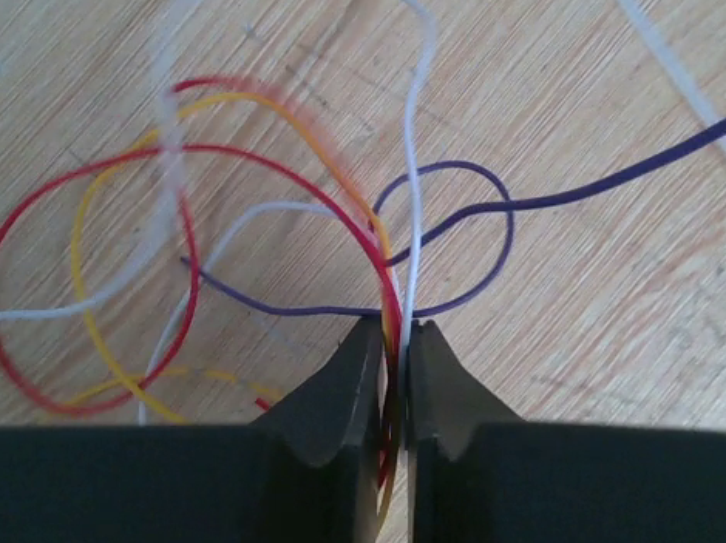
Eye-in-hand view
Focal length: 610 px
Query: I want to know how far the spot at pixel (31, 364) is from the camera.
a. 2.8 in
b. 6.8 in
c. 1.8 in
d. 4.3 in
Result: b
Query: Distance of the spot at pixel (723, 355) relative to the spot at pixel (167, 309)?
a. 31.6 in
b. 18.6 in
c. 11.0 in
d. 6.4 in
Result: d
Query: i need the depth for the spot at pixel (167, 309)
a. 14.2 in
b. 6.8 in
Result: b
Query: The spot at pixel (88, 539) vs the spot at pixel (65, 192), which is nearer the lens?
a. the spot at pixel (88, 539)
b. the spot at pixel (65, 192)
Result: a
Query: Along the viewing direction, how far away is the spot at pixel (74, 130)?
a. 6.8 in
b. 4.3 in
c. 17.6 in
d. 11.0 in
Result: a
